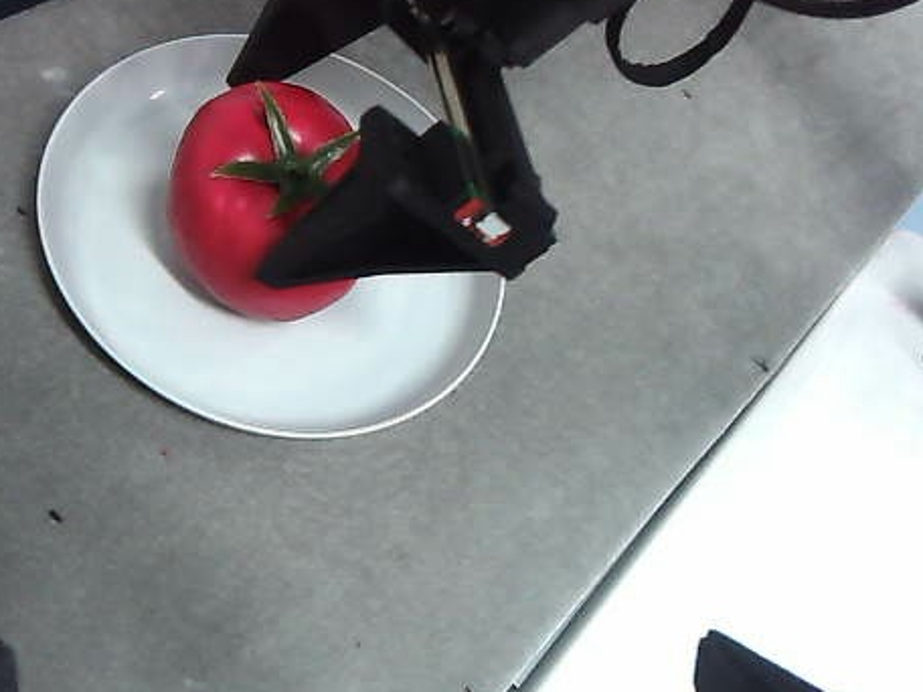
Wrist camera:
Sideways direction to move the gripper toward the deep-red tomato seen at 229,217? left
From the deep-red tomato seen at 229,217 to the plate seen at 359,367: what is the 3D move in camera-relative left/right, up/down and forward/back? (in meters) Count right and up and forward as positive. 0.045, -0.048, 0.047
